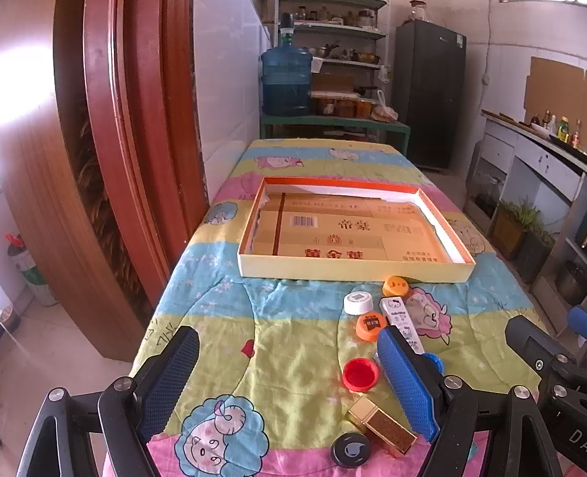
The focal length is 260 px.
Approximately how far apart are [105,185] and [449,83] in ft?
8.702

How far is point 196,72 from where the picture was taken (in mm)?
336

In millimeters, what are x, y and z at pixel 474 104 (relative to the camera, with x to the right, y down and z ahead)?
(1723, -1326, 1829)

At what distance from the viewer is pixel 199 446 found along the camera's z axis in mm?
144

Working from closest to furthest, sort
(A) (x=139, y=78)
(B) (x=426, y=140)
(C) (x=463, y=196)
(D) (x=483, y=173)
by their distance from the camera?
(A) (x=139, y=78) < (D) (x=483, y=173) < (C) (x=463, y=196) < (B) (x=426, y=140)

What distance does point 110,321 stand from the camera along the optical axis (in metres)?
0.545

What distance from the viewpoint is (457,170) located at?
2244 mm

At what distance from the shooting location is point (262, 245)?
35.0 centimetres

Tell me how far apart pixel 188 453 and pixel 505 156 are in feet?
5.921

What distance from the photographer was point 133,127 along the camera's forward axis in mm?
286

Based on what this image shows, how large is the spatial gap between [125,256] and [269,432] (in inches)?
17.45

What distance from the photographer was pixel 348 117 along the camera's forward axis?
132.6 cm

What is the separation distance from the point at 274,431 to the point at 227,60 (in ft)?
2.263

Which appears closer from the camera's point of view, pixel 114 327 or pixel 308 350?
pixel 308 350

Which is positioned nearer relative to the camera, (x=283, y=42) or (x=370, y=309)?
(x=370, y=309)

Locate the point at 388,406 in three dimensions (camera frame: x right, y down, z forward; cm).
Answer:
(8.1, 13.9, 17.6)

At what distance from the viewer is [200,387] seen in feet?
0.615

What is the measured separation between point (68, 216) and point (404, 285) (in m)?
0.578

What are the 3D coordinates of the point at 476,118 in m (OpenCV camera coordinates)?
(1.722, -1.176, 1.847)

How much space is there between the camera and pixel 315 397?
0.614 ft

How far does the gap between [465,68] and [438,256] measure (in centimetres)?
272.9

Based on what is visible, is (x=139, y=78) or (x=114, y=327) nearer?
(x=139, y=78)

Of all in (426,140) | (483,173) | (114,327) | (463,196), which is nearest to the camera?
(114,327)
